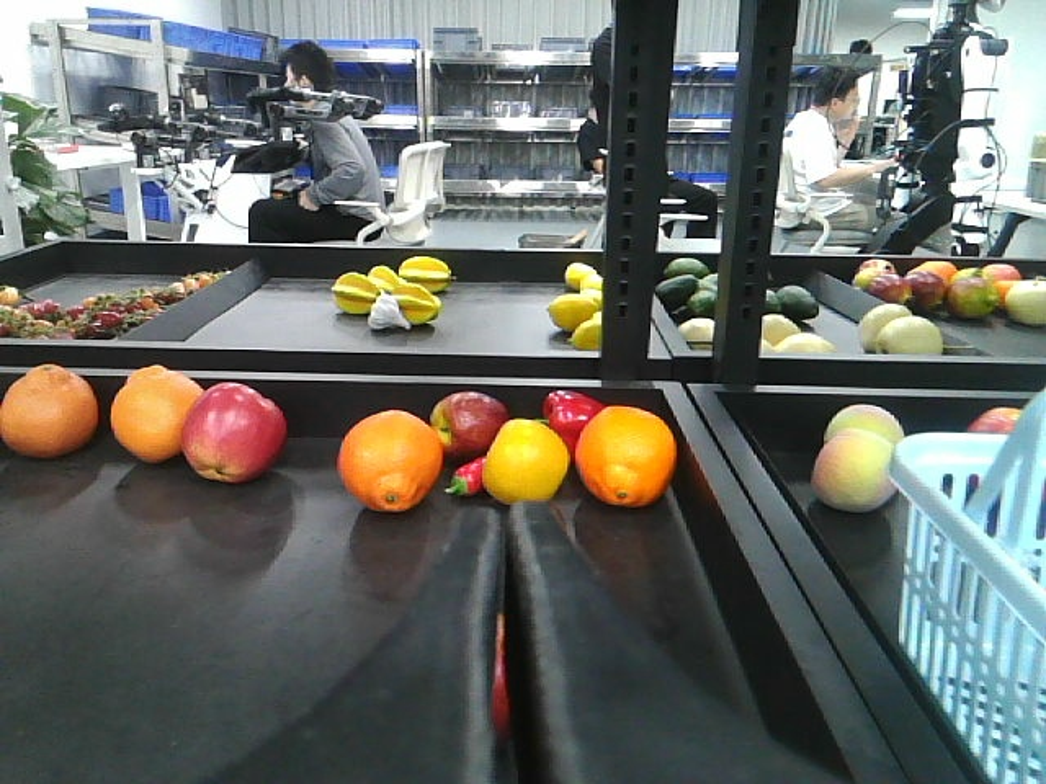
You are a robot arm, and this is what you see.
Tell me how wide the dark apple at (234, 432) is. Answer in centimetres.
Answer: Close to 9.0 centimetres.
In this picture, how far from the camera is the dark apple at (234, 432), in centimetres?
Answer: It's about 74.7 centimetres away.
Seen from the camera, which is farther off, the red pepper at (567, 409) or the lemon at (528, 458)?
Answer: The red pepper is more distant.
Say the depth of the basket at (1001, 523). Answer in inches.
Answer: It's about 16.0 inches away.
